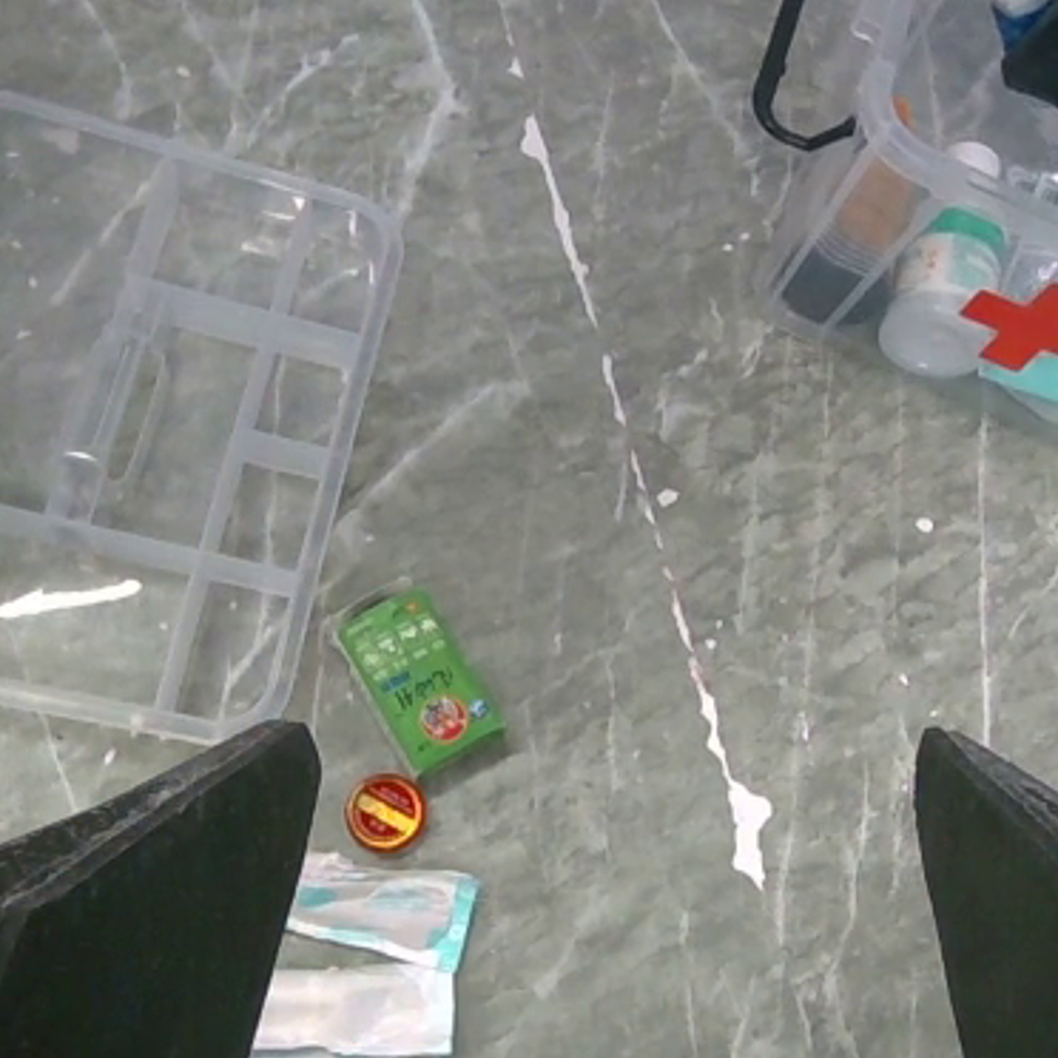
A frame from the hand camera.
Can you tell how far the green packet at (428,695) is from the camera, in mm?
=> roughly 367 mm
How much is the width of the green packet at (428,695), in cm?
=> roughly 3.2 cm
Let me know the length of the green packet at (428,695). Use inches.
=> roughly 2.3 in
